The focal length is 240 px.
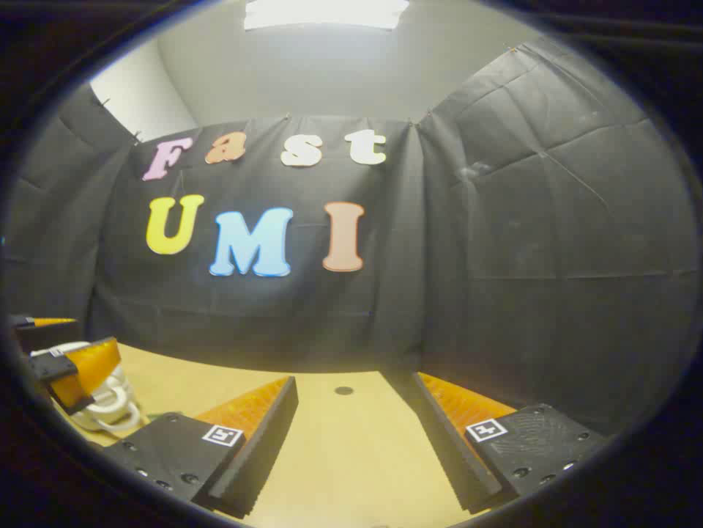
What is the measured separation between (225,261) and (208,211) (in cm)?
28.0

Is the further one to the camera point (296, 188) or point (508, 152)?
point (296, 188)

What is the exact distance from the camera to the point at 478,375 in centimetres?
56.9

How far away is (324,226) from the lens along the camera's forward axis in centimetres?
90.2

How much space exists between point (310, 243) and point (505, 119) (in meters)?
0.908

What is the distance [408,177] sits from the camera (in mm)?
962

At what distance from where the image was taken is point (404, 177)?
0.959 metres

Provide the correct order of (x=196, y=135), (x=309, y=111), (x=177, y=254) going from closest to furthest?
1. (x=177, y=254)
2. (x=196, y=135)
3. (x=309, y=111)

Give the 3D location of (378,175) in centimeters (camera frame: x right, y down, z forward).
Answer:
(11.9, -44.8, 97.6)

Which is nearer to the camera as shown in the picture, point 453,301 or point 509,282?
point 509,282

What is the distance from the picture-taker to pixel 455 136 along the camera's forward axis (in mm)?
776

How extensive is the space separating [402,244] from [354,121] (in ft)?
2.705

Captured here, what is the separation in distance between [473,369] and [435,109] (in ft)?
4.280

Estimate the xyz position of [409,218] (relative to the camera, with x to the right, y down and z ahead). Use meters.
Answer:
(0.238, -0.210, 0.923)

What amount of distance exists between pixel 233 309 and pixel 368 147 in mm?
1019

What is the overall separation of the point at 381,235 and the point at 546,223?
619 mm

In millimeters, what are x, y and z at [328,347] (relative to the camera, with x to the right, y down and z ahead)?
(-87, 352, 822)

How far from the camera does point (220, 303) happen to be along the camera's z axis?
2.629 ft

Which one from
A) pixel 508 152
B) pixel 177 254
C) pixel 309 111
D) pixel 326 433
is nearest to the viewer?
pixel 326 433

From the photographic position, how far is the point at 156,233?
80.8 centimetres

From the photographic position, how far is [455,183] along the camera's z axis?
786mm

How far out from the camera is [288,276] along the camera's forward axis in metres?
0.853
